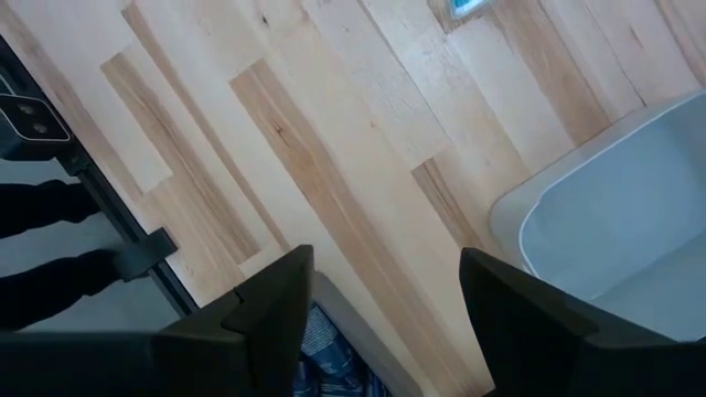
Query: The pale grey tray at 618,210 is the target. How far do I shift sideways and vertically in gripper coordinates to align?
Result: 22.1cm right, then 6.1cm down.
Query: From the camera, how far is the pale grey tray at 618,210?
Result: 30.9cm.
